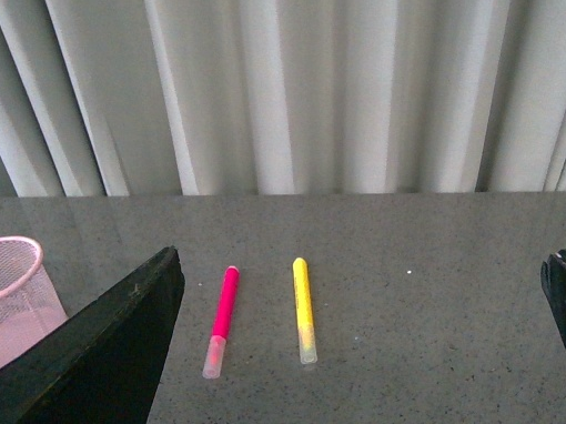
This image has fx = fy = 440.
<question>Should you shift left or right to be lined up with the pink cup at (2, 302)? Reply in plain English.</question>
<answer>Left.</answer>
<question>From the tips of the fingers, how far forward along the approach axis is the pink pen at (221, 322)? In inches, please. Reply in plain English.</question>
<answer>Roughly 8.7 inches ahead of the tips.</answer>
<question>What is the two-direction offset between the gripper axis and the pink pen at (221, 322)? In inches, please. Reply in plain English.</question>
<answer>Move 4.2 inches to the left and 11.2 inches down.</answer>
